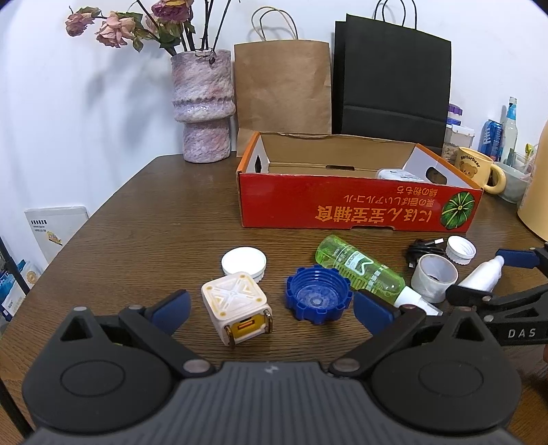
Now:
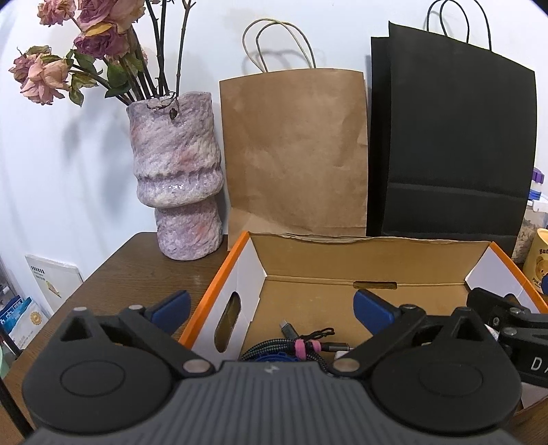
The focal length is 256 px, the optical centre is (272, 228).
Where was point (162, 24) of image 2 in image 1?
[211, 5]
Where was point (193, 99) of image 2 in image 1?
[222, 54]
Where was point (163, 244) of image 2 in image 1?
[190, 152]
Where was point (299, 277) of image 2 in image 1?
[290, 163]
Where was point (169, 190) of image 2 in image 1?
[204, 109]
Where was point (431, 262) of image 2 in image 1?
[375, 154]
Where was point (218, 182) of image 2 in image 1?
[233, 108]
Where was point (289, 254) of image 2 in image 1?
[284, 146]
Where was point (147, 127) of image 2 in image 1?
[192, 68]
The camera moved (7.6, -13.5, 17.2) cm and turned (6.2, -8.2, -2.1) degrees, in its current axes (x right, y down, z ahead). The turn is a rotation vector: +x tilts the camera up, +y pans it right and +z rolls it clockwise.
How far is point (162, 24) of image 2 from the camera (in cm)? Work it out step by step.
In image 1: (211, 5)
Lens distortion: too large to triangulate
Depth ≈ 19.9 cm
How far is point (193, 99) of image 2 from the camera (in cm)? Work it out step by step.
In image 1: (222, 54)
Lens distortion: too large to triangulate
Depth ≈ 28.5 cm
